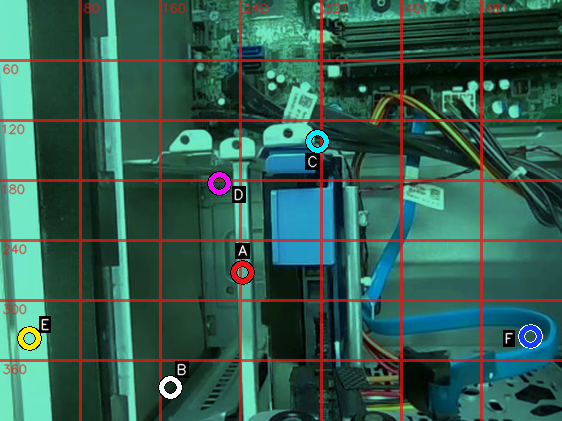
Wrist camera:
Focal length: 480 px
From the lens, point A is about 170mm away.
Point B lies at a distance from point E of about 169mm.
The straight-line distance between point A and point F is 230mm.
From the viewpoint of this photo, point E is 356mm away.
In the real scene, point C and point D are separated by 101mm, point to point.
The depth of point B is 246mm.
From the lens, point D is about 321mm away.
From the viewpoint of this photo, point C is 240mm away.
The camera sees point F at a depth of 305mm.
